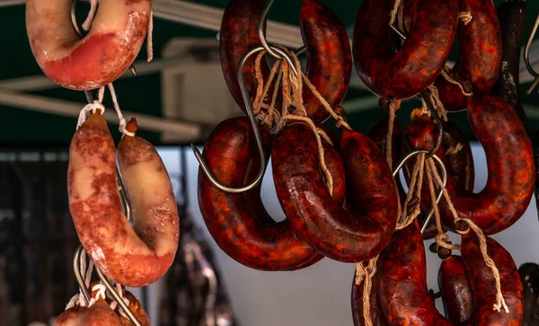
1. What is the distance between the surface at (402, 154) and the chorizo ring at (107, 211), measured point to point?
15.4 inches
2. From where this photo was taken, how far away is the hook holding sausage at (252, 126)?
42.3 inches
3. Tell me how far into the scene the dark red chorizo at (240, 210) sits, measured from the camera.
42.9 inches
